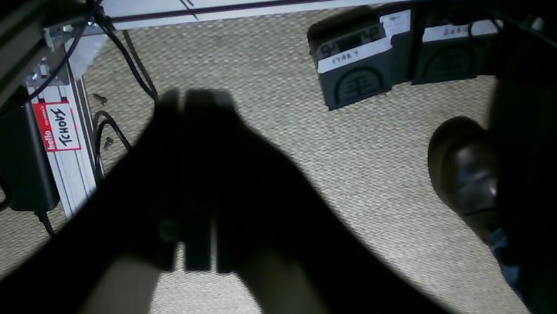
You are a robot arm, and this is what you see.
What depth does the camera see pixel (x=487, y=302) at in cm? 102.9 cm.
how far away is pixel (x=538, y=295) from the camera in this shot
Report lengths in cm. 68.1 cm.
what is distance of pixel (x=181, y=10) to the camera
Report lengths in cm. 48.5 cm.
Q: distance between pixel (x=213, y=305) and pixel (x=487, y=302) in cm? 60.7 cm.
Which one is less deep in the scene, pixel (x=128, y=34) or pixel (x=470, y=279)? Pixel (x=128, y=34).
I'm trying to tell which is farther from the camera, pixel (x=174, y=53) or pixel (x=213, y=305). Pixel (x=213, y=305).
